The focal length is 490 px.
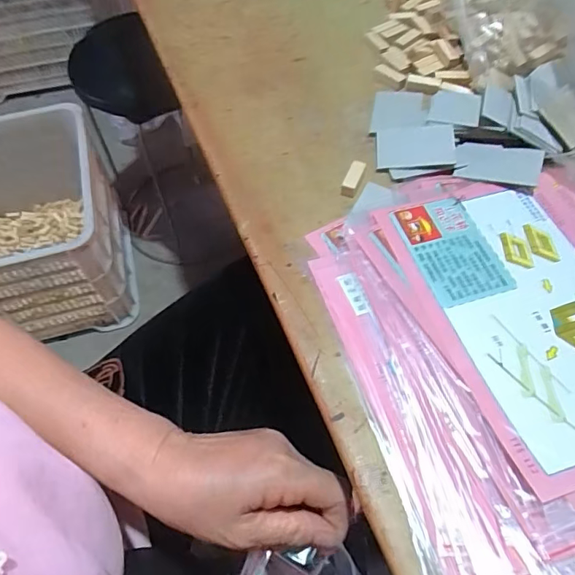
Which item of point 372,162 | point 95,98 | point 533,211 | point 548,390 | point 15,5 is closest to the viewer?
point 548,390

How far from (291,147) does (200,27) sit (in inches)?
8.01

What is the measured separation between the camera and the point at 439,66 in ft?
1.465

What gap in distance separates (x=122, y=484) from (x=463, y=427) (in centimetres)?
20.2

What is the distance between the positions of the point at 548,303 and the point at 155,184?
4.118 ft

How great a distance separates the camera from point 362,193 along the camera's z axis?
37.7 cm

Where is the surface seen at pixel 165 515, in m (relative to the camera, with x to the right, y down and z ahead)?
(-0.072, 0.134, 0.287)

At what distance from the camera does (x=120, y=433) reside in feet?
0.975

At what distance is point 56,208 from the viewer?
130.2 cm

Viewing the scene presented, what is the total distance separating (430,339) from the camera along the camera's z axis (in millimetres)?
307

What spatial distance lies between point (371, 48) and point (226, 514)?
43.4 centimetres

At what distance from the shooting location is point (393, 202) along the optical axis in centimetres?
37.2

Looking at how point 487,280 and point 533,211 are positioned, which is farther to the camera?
point 533,211

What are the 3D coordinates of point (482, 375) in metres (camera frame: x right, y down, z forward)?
(0.115, 0.052, 0.288)

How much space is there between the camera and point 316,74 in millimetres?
469

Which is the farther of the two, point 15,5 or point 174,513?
point 15,5

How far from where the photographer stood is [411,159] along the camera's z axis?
1.280 feet

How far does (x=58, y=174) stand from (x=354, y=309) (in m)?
1.156

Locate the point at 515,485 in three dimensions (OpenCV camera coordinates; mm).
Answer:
(117, 102, 251)

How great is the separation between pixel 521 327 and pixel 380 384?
9.7 centimetres

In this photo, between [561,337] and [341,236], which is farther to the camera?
[341,236]

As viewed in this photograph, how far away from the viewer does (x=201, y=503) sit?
28.2 cm

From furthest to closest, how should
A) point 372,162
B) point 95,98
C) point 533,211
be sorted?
point 95,98, point 372,162, point 533,211
